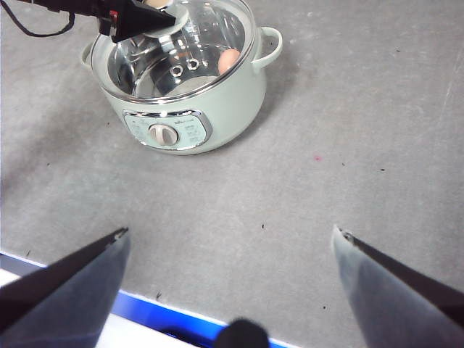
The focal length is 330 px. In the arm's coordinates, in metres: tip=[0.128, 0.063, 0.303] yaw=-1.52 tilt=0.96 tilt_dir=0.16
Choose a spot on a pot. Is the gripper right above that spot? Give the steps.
Pot: pixel (196, 101)
Where the gripper would land: (273, 335)
Offset right in the image ≈ -0.078 m
Offset up in the image ≈ 0.249 m
Image right, in the arm's axes = (cos(yaw), sin(yaw)) = (cos(-1.52), sin(-1.52)) = (0.051, -0.999)
Image up, in the arm's axes = (-sin(yaw), cos(yaw)) = (0.999, 0.051)
Move = offset right * image right + offset up * image up = -0.078 * (0.051, -0.999) + 0.249 * (0.999, 0.051) = (0.245, 0.091) m
Target = tip + move = (0.128, 0.063) + (0.245, 0.091) = (0.373, 0.154) m
Distance to move = sqrt(0.245^2 + 0.091^2) = 0.261 m
Lined up (within 0.02 m)? 0.261 >= 0.02, so no
